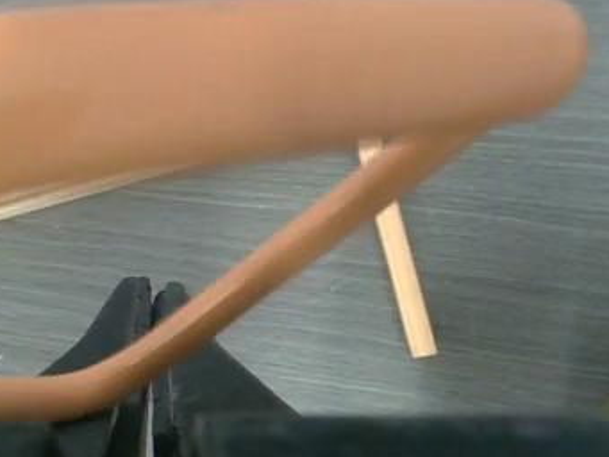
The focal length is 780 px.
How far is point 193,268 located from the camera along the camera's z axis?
440mm

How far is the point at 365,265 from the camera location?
1.411ft

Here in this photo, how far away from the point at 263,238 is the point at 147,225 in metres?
0.069

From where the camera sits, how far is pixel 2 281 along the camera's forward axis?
17.80 inches

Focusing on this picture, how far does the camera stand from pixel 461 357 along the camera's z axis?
0.418 m

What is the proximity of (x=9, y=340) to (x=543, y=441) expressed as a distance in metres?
0.455

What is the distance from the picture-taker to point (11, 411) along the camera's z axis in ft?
0.261

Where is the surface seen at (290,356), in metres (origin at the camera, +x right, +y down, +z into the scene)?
(-0.010, 0.069, 0.427)

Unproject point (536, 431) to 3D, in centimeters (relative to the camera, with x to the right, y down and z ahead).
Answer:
(1.0, 0.9, 3.6)

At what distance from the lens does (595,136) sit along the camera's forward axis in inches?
16.72

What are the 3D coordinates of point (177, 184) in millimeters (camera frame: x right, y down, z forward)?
(-75, -26, 448)

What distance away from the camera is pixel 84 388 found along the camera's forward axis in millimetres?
87

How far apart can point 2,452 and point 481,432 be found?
0.070 feet

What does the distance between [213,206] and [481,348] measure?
16.1 cm

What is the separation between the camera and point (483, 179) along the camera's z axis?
0.428m

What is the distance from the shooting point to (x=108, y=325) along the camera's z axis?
0.112 meters
